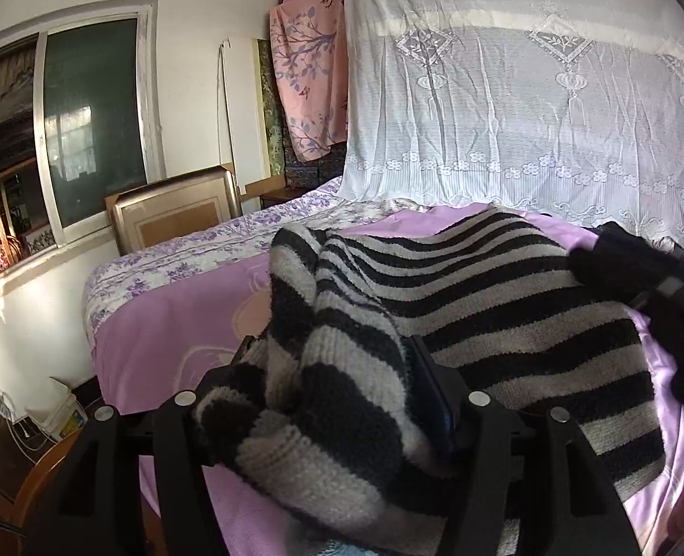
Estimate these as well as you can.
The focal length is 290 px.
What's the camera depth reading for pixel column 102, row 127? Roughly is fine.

approx. 87 centimetres

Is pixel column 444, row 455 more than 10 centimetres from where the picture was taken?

no

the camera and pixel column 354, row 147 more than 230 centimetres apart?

no

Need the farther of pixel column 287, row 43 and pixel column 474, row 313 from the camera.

pixel column 287, row 43

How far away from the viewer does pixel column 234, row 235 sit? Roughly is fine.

approx. 65 centimetres

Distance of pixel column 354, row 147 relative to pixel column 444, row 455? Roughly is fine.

approx. 100 centimetres

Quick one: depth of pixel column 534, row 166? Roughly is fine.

approx. 67 centimetres

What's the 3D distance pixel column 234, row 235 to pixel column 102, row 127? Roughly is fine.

approx. 105 centimetres

